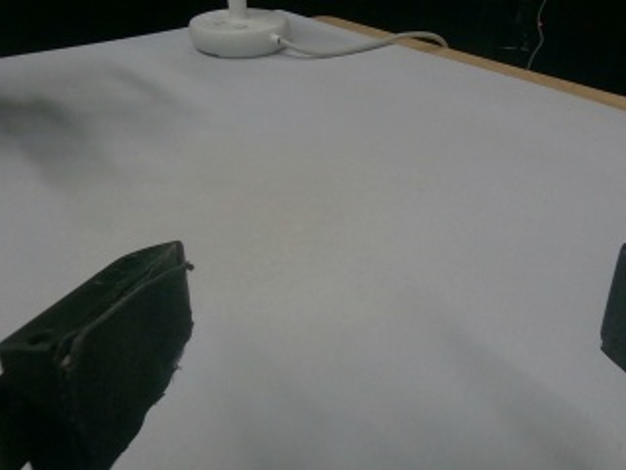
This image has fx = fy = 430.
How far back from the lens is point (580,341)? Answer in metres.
0.178 m
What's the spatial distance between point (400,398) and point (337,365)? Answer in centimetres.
2.9 cm
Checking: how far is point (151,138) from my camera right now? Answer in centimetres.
34.1 cm
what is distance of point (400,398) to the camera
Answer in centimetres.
16.4 cm
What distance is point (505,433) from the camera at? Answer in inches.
5.9 in
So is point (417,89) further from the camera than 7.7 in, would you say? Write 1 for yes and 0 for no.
1
